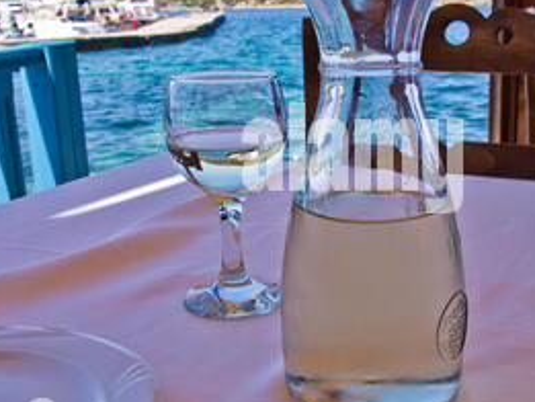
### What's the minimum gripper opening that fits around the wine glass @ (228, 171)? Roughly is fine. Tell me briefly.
Maybe 61 mm.

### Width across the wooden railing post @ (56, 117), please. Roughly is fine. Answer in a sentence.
It's about 108 mm across.

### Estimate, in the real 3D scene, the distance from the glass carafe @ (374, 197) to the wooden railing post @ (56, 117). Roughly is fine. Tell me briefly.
Looks like 1467 mm.

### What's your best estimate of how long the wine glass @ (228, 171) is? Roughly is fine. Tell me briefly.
Probably 151 mm.

